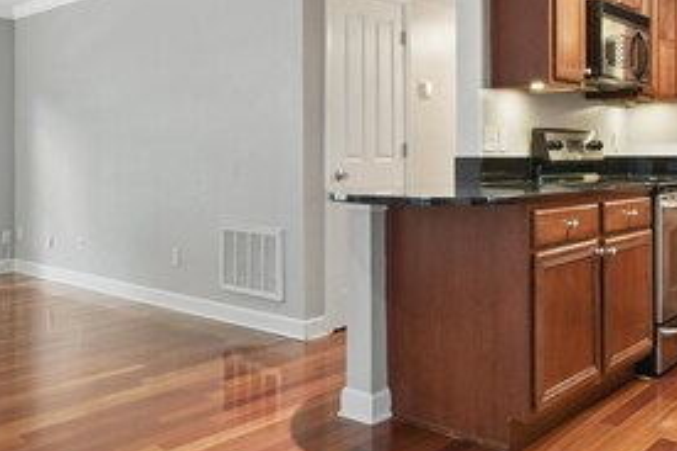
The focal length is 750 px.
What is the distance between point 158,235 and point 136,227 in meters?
0.29

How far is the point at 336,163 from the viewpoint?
4583mm

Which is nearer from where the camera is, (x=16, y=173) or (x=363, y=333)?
(x=363, y=333)

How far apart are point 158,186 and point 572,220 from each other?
3361 millimetres

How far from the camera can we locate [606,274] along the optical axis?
3205 millimetres

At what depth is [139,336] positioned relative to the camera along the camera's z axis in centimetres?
457

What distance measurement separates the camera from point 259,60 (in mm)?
4621

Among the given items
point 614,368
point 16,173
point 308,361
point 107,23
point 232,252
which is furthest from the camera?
point 16,173

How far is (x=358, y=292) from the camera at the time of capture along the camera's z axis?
308cm

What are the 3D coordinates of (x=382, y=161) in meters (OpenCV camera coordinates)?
(0.29, -0.44, 4.97)

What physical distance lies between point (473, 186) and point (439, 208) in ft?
2.64

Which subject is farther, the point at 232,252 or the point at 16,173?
the point at 16,173

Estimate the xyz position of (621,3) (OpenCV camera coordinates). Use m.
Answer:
(1.61, -1.27, 4.16)

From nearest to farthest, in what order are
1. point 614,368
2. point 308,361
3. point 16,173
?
1. point 614,368
2. point 308,361
3. point 16,173

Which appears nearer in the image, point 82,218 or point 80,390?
point 80,390

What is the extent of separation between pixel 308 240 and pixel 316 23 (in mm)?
1309

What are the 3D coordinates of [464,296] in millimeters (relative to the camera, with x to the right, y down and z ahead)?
(472, 259, 2872)

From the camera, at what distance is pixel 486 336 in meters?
2.82

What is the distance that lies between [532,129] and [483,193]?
1.59 metres

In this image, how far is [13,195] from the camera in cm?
701

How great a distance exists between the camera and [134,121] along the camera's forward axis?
5610 millimetres

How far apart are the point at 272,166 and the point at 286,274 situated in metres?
0.67

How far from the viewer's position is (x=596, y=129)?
15.8 ft
